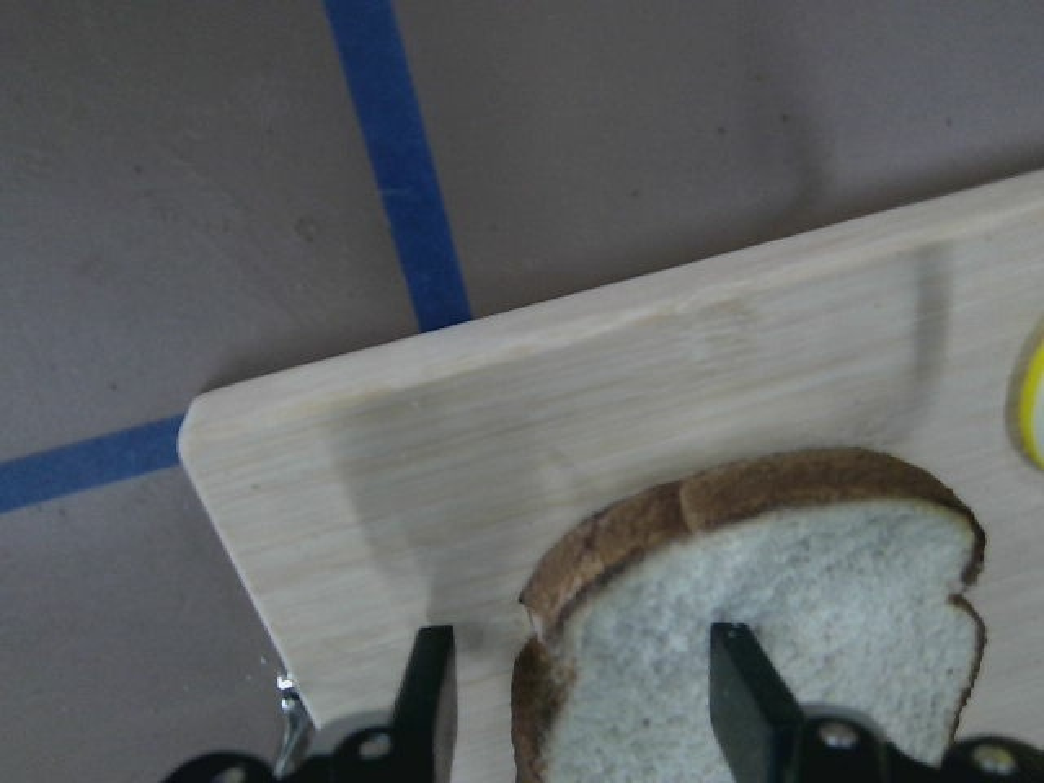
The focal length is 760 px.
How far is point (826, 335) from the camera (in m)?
0.139
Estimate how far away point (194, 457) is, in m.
0.127
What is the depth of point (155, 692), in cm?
16.6
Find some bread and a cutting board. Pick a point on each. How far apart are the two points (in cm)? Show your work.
Bread: pixel (842, 553), depth ≈ 14.7 cm
Cutting board: pixel (385, 488), depth ≈ 13.5 cm
Gap across the image ≈ 8.7 cm
Depth gap = 14.7 − 13.5 = 1.2 cm
Total distance = √(gap across the image² + depth gap²) = √(8.7² + 1.2²) = 8.8 cm
